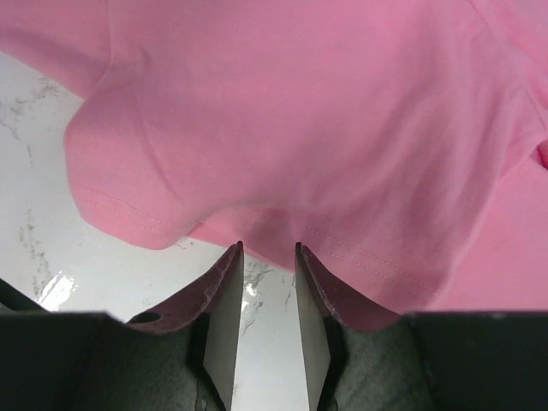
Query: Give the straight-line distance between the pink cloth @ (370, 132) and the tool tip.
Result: approx. 2.8 inches
